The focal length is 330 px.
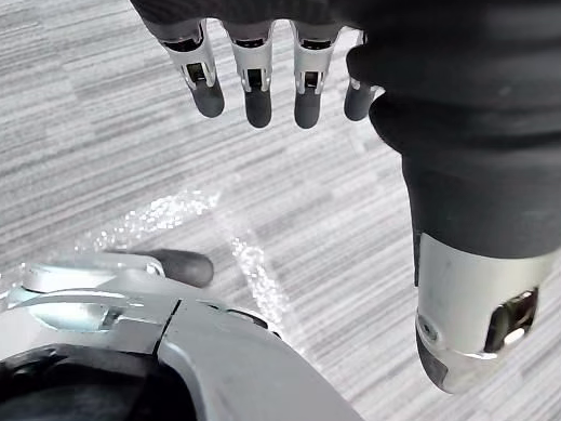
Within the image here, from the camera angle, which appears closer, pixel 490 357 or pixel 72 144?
pixel 490 357

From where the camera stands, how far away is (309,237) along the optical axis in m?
0.618

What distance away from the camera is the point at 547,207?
5.7 cm

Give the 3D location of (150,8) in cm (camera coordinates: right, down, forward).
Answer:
(-3.5, -5.5, 8.9)

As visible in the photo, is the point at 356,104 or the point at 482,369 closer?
the point at 482,369

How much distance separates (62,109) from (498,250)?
64.4cm

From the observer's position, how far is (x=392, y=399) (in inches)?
25.49

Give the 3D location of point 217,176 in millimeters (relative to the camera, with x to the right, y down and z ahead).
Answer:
(-111, -60, 584)

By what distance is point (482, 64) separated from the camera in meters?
0.047

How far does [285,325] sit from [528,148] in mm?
589

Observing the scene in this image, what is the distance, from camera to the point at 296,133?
628 mm

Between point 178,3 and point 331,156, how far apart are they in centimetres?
57.4

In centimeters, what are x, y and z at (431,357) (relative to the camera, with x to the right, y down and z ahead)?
(4.3, 4.1, 9.2)

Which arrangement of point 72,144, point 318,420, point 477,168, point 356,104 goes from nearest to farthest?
1. point 477,168
2. point 318,420
3. point 356,104
4. point 72,144

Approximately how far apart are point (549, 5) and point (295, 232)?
1.893 feet

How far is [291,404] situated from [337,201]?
535 mm

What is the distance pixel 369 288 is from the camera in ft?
2.103

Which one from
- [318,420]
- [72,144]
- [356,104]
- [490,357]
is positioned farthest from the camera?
[72,144]

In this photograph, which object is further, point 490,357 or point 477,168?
point 490,357

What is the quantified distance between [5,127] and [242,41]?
22.44 inches

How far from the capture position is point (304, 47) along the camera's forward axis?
0.483 ft

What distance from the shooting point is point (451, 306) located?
0.079 m

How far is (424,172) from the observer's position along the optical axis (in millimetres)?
67
